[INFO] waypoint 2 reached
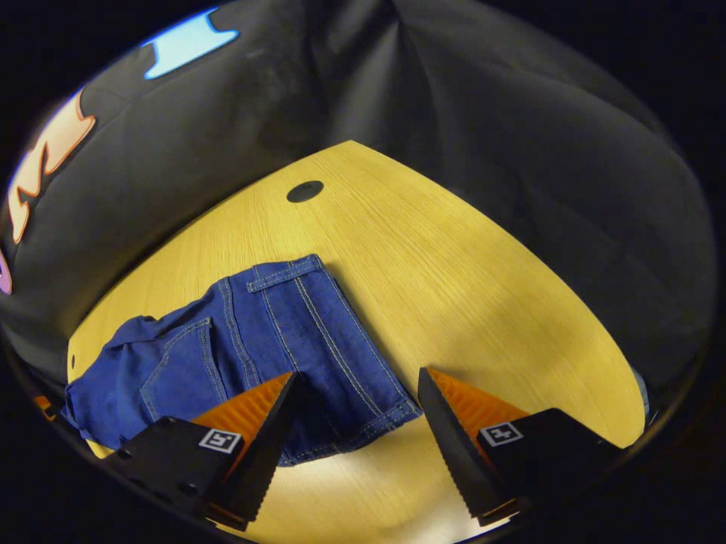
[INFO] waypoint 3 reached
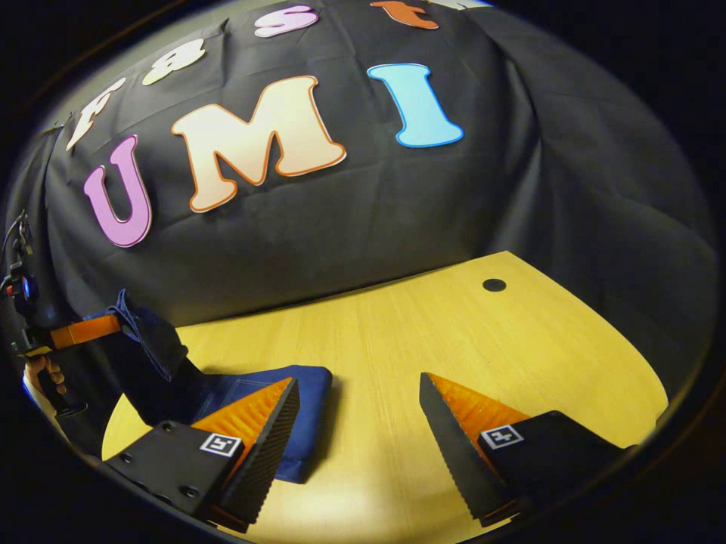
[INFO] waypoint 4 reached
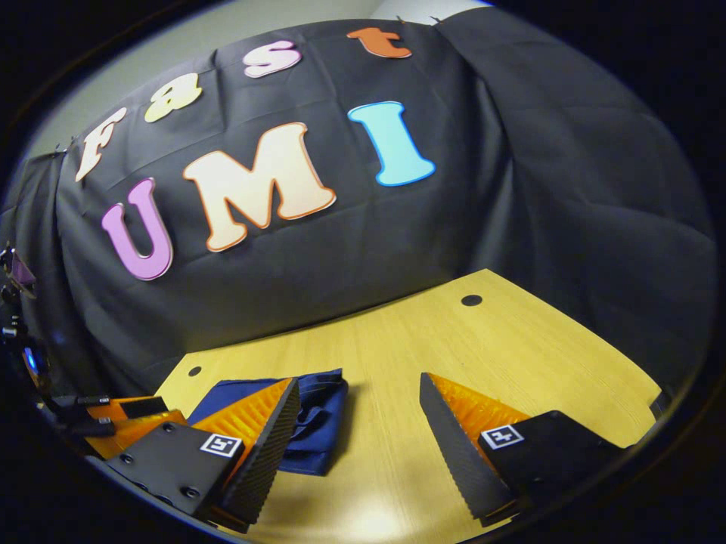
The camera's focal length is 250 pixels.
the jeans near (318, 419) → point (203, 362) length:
60 cm
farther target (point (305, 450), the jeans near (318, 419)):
the jeans near (318, 419)
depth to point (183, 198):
52 cm
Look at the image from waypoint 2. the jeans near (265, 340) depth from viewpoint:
16 cm
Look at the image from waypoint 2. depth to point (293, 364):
15 cm
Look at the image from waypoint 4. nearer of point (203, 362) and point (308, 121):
point (308, 121)
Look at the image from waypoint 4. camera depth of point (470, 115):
58 cm
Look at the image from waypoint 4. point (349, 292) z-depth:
70 cm
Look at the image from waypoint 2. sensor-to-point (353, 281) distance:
21 cm
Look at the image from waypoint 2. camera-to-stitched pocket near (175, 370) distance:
15 cm
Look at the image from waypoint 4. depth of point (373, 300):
72 cm
